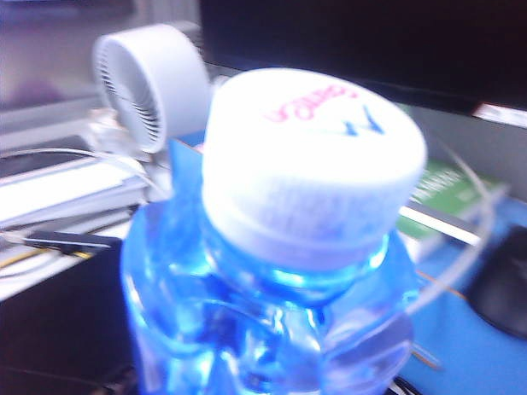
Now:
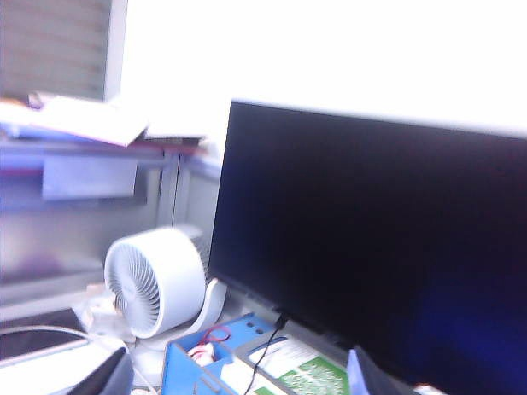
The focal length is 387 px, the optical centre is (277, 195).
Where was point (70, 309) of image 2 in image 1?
[76, 136]
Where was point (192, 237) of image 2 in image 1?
[185, 30]
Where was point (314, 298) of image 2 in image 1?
[330, 40]
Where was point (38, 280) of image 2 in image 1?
[34, 105]
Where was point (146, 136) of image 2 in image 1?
out of view
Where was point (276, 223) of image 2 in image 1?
out of view
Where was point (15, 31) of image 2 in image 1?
out of view
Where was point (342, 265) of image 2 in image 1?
out of view
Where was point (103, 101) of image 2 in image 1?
out of view
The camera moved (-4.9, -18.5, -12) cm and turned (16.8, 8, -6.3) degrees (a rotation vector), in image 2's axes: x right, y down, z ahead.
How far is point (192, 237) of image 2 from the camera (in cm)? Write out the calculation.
Same point in image 1: (185, 30)
Lens distortion: small
Corrected for the turn = (185, 30) rotated by (-16.8, -8, 6.3) degrees = (148, 137)
Shift in y = 137 - 237 = -100 px
Pixels from centre = 137 - 195 = -58 px
Depth = (focal length × move down - pixels from centre × move ahead) / shift = (387 × (-18.5) - (-58) × (-12)) / (-100) = (-7159.5 - 696) / (-100) = -7855.5 / (-100) = 78.6 cm
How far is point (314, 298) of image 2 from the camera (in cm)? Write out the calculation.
Same point in image 1: (330, 40)
Lens distortion: small
Corrected for the turn = (330, 40) rotated by (-16.8, -8, 6.3) degrees = (283, 165)
Shift in y = 165 - 298 = -133 px
Pixels from centre = 165 - 195 = -30 px
Depth = (focal length × move down - pixels from centre × move ahead) / shift = (387 × (-18.5) - (-30) × (-12)) / (-133) = (-7159.5 - 360) / (-133) = -7519.5 / (-133) = 56.5 cm
